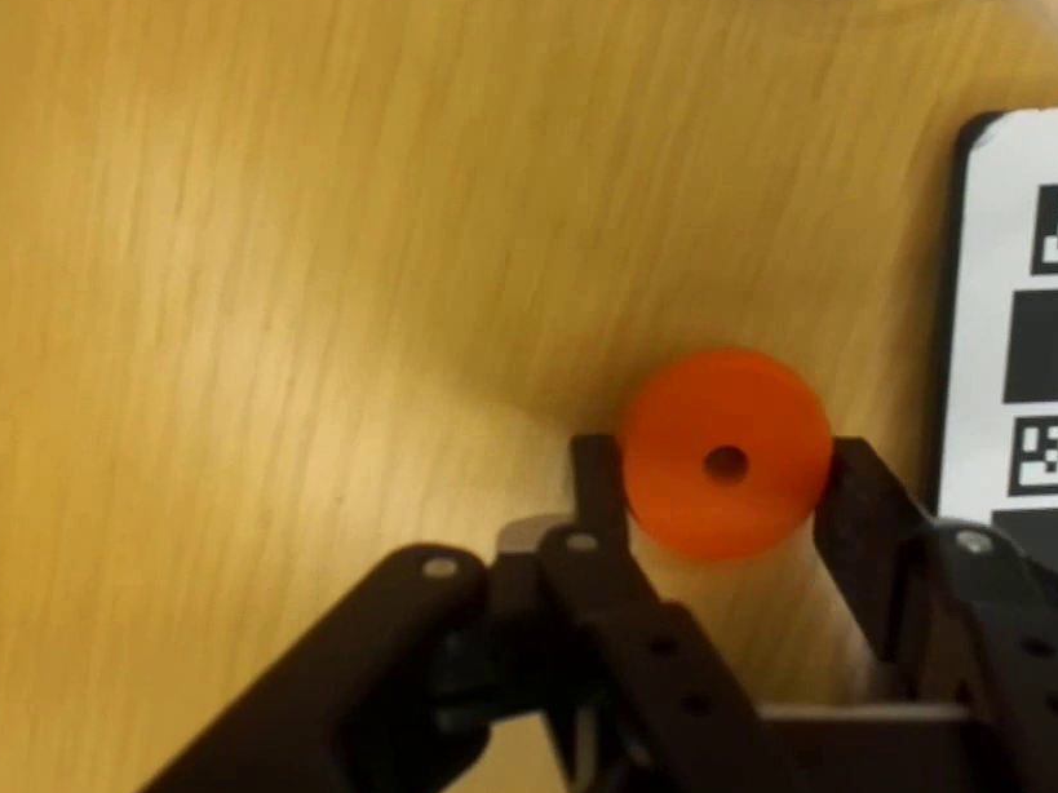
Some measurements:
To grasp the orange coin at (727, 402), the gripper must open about 35 mm.
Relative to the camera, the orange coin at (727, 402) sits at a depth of 154 mm.
